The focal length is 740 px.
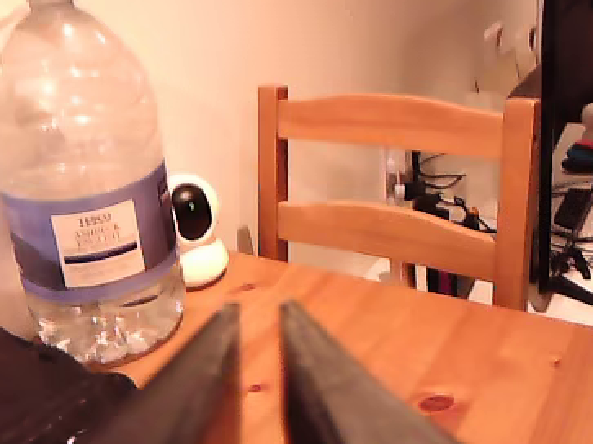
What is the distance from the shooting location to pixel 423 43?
1.589 metres

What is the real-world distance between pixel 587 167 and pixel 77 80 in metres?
1.526

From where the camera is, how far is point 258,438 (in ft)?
1.938

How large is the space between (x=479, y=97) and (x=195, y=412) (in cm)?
165.1

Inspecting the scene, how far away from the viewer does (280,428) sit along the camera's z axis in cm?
59.9

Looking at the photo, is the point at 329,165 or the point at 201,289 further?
the point at 329,165

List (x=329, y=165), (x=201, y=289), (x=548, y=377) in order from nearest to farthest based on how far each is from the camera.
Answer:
(x=548, y=377) → (x=201, y=289) → (x=329, y=165)

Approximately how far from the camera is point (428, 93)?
1.660m

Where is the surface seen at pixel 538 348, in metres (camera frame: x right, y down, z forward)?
(0.205, 0.107, 0.666)

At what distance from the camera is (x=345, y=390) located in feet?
0.325

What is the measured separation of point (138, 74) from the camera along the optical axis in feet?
2.144

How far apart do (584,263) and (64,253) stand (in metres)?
1.116

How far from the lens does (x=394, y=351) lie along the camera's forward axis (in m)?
0.678

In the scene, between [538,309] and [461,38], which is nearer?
[538,309]

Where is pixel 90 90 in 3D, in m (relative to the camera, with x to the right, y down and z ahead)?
(-0.175, -0.111, 0.610)

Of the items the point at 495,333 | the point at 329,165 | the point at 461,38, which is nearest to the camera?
the point at 495,333

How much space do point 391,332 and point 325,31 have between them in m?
0.645

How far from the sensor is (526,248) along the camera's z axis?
791 millimetres

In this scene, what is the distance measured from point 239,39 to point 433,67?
2.564ft

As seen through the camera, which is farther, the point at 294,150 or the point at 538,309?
the point at 538,309

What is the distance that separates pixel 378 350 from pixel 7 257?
36.4 centimetres

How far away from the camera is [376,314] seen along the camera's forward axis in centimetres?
73.2

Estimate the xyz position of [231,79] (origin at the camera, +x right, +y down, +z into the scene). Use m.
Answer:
(-0.088, -0.194, 0.986)
